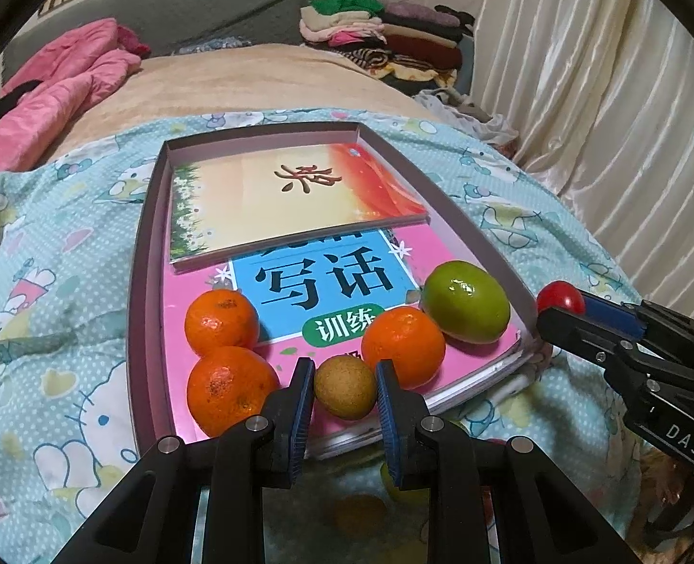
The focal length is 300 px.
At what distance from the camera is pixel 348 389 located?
0.103 meters

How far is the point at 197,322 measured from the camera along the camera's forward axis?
0.123 meters

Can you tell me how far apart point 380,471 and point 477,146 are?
1.587ft

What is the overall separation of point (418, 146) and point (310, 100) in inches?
9.76

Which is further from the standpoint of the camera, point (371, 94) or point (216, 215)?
point (371, 94)

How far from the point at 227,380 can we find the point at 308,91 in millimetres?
596

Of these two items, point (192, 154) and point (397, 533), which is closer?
point (397, 533)

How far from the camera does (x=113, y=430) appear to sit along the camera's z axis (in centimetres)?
10.1

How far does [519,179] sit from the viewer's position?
37.1cm

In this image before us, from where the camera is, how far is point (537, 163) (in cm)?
111.9

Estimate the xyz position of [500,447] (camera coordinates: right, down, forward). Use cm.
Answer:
(4.4, 4.7, 6.7)

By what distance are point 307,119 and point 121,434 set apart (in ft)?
1.355

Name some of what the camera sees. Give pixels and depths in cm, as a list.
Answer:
- small brown fruit (345, 385): 10.4 cm
- box (468, 234): 21.2 cm

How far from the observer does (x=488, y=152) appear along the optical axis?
424 millimetres

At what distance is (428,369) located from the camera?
12.9cm

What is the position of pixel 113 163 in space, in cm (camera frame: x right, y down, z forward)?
(-27.3, -14.2, 24.4)

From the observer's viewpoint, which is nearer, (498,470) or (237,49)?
(498,470)

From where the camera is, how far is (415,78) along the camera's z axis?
129.8 centimetres
